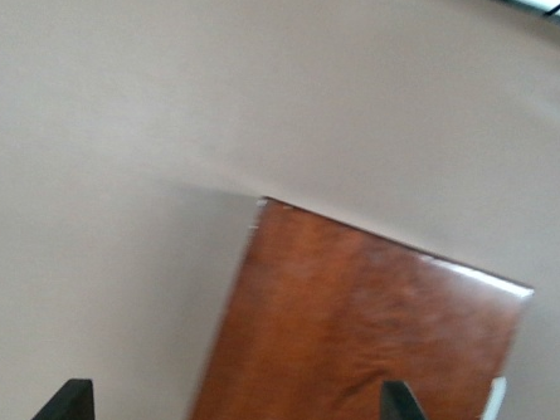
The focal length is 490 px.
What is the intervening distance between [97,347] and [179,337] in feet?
0.38

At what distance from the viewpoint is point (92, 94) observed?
665 mm

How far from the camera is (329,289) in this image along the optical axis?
0.44 metres

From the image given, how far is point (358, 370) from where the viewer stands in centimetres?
44.4

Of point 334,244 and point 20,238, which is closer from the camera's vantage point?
point 334,244

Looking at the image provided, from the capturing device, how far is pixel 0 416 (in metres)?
0.66

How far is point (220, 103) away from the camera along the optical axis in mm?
662

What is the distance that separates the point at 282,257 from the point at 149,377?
0.34m

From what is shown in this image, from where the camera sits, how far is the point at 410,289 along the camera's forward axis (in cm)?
44.3

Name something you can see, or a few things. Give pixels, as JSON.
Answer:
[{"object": "handle", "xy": [493, 408]}]

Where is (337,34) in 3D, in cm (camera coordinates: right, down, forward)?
(7.7, -23.5, 66.1)

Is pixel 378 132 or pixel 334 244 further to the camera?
pixel 378 132

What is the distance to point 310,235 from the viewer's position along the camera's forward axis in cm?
44.5

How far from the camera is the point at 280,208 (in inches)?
17.54

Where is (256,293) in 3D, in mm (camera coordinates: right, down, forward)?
(-22, 77, 446)

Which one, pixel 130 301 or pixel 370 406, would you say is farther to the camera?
pixel 130 301

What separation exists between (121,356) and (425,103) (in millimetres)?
538

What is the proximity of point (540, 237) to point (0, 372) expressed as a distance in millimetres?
763
